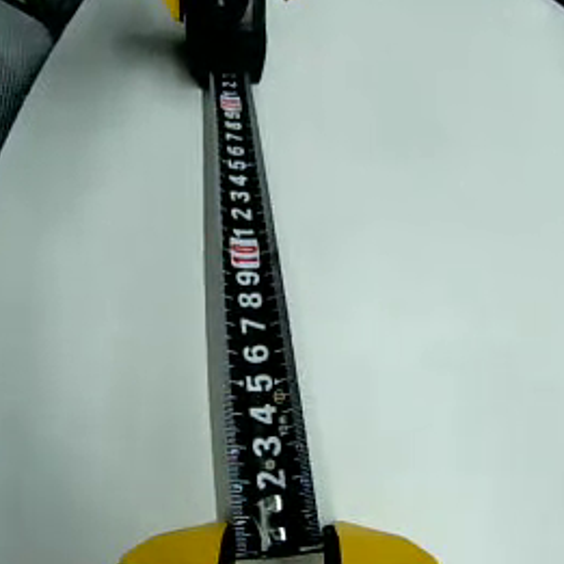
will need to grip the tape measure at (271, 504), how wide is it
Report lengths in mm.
About 26 millimeters
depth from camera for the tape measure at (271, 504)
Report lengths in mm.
About 119 millimeters
